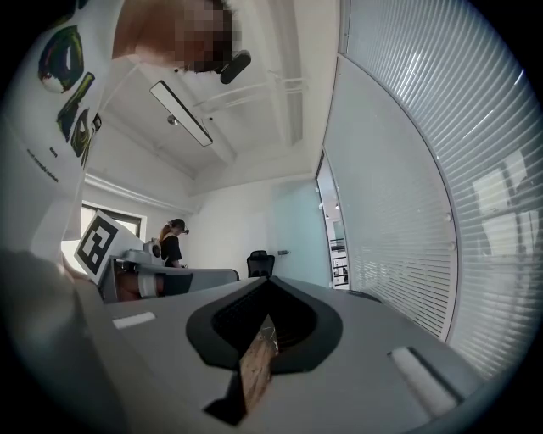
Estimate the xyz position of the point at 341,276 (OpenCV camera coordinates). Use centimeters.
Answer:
(143.6, 131.3, 232.4)

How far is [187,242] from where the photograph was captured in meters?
2.790

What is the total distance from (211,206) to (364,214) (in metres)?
2.941

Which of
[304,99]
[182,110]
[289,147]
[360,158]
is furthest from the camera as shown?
[289,147]

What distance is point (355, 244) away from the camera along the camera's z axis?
1091 mm

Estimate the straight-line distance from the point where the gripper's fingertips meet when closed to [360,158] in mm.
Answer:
1081

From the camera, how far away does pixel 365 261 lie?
2.974ft

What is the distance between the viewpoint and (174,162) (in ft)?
8.521

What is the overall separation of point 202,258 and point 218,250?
49.8 centimetres

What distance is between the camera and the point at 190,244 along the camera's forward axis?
2.765 meters

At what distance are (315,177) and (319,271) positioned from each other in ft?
5.960

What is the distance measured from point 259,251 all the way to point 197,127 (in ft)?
7.494

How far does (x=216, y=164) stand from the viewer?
319.5 centimetres

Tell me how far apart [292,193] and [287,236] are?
0.862 m

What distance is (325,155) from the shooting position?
1580 mm

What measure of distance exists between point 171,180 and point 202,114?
5.766 ft

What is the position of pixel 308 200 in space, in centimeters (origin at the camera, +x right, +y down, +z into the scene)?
(70.2, -26.2, 244.2)

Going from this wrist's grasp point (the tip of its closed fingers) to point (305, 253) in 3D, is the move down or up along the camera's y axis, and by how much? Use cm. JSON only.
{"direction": "down", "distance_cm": 68.0}

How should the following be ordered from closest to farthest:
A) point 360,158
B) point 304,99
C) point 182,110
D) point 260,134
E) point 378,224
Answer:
1. point 378,224
2. point 360,158
3. point 182,110
4. point 304,99
5. point 260,134

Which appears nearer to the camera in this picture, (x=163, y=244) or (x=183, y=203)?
(x=163, y=244)

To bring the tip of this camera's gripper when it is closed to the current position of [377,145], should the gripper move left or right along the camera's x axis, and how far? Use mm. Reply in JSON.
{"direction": "right", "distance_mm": 638}

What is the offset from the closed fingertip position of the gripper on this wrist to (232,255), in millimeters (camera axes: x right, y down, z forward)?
(-829, 812, 2407)

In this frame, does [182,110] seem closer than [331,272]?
Yes

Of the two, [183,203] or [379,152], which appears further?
[183,203]

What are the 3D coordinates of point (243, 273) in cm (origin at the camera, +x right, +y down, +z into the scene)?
(-56.7, 118.5, 237.8)

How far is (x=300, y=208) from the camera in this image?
7.992 feet

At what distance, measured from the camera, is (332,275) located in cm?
206.4
